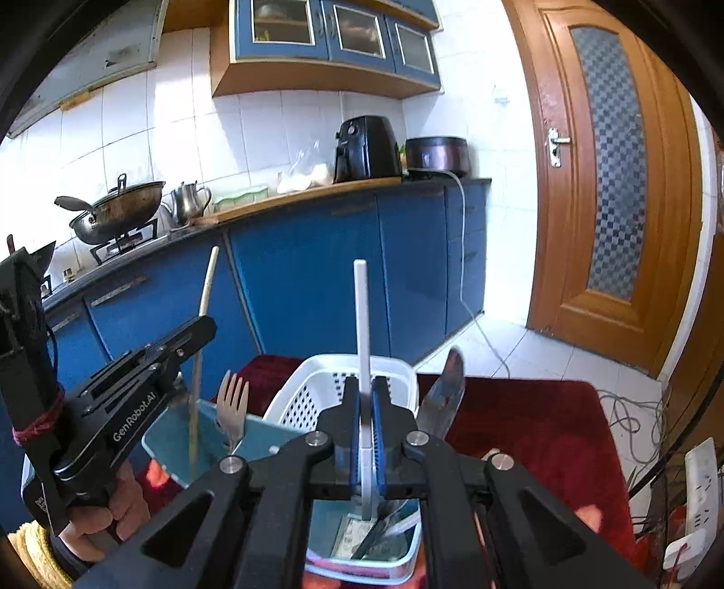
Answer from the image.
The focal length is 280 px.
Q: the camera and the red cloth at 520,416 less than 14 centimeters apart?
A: no
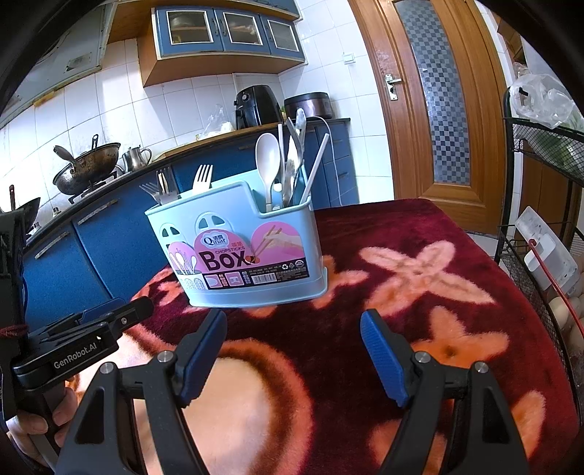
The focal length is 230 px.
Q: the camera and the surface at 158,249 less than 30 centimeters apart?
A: no
